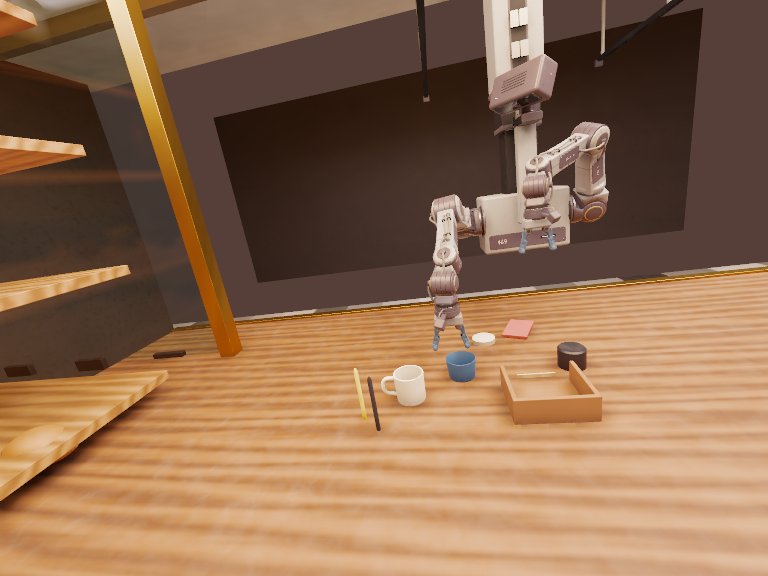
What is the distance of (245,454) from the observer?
0.75 metres

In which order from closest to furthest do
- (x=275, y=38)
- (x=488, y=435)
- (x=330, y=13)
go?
(x=488, y=435), (x=330, y=13), (x=275, y=38)

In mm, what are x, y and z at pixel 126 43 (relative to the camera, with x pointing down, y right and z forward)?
(-740, -780, 1005)

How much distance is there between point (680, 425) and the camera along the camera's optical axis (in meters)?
0.63

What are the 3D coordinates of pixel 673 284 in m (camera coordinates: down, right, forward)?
(-0.014, 1.124, 1.288)

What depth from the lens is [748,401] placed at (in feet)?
2.18

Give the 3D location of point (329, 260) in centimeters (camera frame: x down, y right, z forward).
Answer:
(-58.4, -115.8, 705.2)

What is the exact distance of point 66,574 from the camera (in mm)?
540

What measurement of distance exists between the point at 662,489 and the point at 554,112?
6.66 m

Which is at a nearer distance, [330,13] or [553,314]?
[553,314]

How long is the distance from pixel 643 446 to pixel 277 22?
428.3cm

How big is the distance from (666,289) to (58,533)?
72.73 inches

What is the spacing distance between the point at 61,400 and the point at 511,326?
1.41 m

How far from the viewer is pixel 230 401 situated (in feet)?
3.19

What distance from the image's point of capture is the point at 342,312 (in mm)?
1557

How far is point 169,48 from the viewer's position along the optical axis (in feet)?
11.38

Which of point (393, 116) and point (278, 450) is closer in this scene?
point (278, 450)

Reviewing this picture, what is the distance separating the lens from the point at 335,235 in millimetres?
6875

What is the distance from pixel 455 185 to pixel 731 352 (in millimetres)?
5861

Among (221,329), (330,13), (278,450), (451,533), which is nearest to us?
(451,533)

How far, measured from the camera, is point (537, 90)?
91.2 centimetres

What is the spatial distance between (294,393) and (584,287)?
120.9 centimetres

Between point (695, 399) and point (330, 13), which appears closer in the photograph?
point (695, 399)
